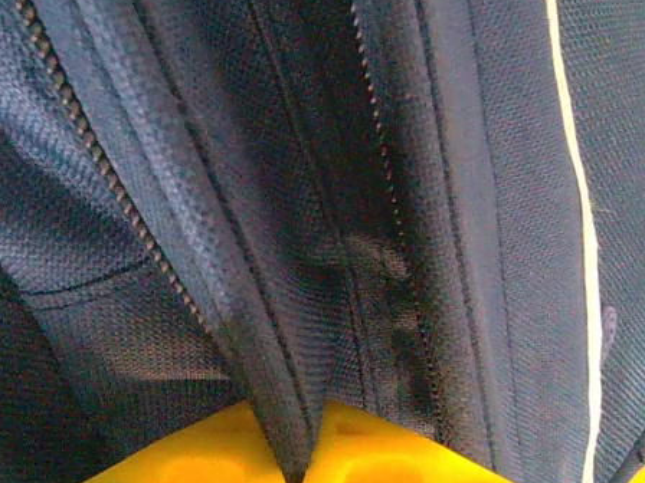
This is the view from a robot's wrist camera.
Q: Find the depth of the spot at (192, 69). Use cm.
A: 6.1 centimeters
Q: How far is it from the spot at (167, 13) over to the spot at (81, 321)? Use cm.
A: 4.5 centimeters
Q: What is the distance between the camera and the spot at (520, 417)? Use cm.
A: 10.0 centimeters
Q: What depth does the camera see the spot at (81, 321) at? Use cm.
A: 7.9 centimeters
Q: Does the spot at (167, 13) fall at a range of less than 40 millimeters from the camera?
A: No
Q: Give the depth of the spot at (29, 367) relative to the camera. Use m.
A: 0.082 meters
